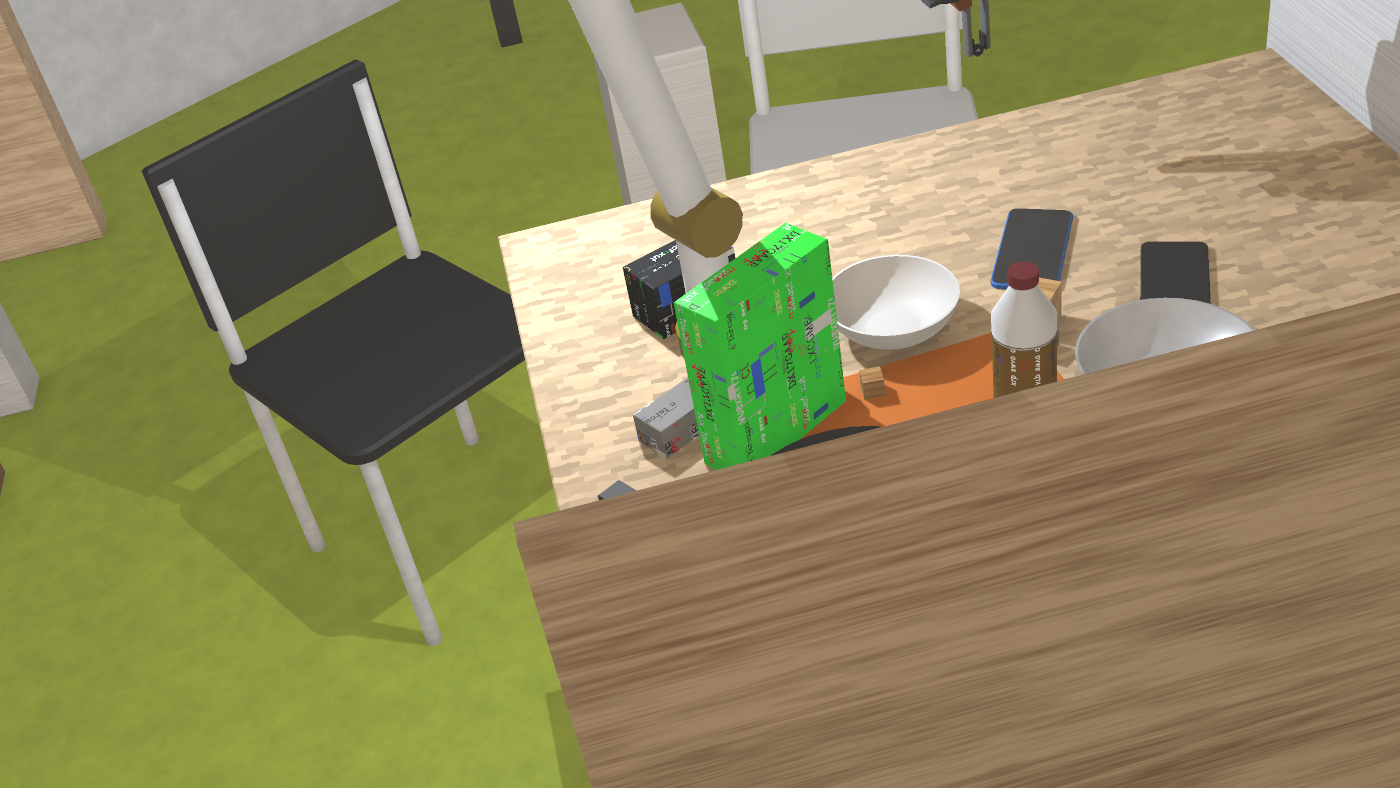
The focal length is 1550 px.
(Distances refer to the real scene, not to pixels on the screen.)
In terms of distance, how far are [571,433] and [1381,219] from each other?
0.959 m

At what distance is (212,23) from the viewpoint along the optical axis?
450.4 centimetres

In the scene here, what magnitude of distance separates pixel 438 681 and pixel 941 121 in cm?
139.7

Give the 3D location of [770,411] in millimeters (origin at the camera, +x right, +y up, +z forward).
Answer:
(72, -18, 1571)

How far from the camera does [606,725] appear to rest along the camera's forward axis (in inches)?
40.39

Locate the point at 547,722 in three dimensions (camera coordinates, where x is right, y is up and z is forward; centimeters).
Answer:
(-25.2, -54.2, 255.4)

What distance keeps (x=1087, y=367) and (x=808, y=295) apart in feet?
1.013

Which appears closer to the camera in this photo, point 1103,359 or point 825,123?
point 1103,359

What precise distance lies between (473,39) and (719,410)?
3.339 metres

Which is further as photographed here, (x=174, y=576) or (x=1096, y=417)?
(x=174, y=576)

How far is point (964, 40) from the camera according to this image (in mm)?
1824

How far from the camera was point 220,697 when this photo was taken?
2.704m

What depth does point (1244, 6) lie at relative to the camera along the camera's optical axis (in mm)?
4091

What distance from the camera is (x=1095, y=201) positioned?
6.203ft

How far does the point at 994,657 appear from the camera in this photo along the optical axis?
1.071m

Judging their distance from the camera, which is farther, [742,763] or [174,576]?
[174,576]

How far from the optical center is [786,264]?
1510 mm

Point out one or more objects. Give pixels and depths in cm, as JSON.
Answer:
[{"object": "bottle", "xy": [1023, 334], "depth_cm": 151.5}, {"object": "phone", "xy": [1033, 243], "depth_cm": 182.7}]
